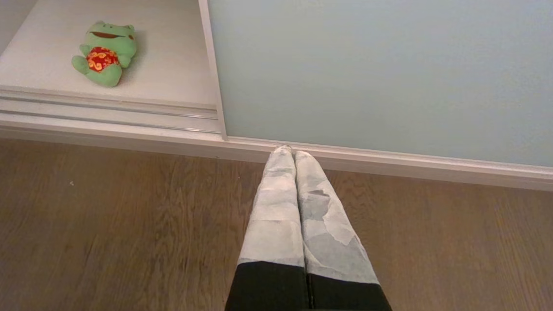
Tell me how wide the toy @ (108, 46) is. The estimated width of the toy @ (108, 46) is 118 mm.
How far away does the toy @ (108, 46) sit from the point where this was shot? The distance from the camera to the toy @ (108, 46) is 738 mm.
